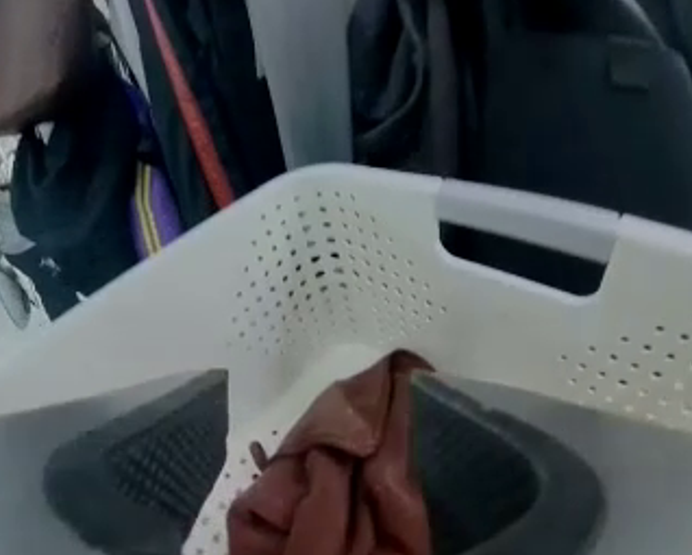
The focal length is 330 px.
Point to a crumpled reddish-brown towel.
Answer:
(331, 545)

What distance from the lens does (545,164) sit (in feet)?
0.633

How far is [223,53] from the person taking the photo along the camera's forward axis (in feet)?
1.027

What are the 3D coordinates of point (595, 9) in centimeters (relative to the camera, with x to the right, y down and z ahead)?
(15.3, -14.8, 13.0)

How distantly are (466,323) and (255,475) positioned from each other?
162 millimetres

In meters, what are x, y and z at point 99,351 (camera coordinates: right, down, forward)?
(-0.112, 0.038, 0.129)

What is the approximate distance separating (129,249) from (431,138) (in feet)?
1.947

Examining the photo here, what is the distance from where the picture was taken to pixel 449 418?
8.4 centimetres

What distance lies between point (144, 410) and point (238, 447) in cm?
16.8

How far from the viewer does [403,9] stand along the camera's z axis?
243mm

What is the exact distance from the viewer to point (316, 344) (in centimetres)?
24.4

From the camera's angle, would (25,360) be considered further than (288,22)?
No

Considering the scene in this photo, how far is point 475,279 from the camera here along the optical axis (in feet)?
0.485

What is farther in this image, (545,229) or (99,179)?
(99,179)

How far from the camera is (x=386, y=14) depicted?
26.9 centimetres

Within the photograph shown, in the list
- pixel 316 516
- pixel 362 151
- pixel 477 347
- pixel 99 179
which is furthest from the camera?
pixel 99 179

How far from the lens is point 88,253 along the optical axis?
1.685ft

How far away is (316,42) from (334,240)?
0.190 metres
